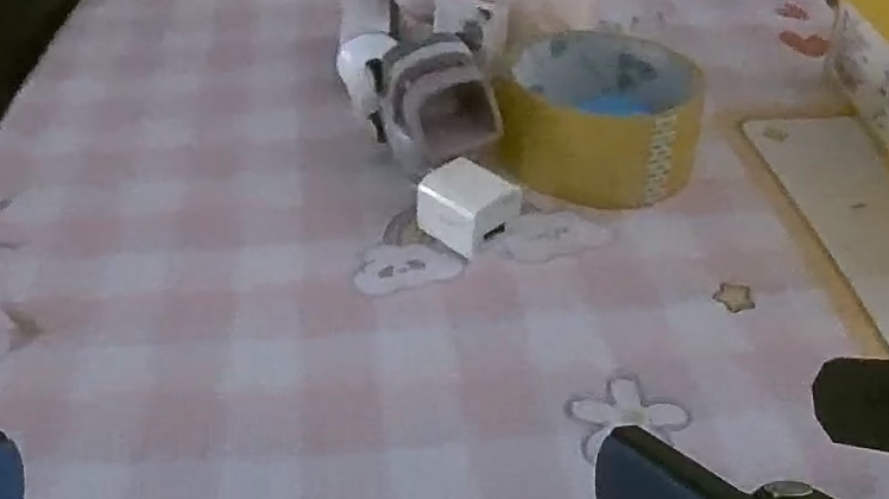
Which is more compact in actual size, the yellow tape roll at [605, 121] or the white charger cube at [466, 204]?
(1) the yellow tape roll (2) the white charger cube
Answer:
(2) the white charger cube
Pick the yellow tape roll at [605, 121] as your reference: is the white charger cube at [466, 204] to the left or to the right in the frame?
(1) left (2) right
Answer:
(1) left
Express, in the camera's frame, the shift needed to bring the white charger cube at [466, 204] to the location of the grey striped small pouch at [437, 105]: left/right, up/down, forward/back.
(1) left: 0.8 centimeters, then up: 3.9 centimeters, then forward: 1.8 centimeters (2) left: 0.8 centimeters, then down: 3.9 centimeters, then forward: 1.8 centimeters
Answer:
(1) left: 0.8 centimeters, then up: 3.9 centimeters, then forward: 1.8 centimeters
